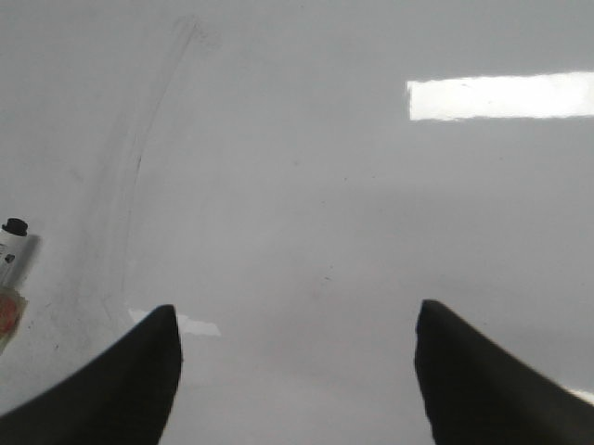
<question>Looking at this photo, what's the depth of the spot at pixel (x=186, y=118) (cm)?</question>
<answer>31.0</answer>
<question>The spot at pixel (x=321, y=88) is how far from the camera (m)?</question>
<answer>0.281</answer>
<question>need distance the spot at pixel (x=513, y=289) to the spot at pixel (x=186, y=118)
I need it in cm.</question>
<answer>22.6</answer>
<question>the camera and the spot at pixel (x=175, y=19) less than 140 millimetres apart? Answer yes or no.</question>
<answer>No.</answer>
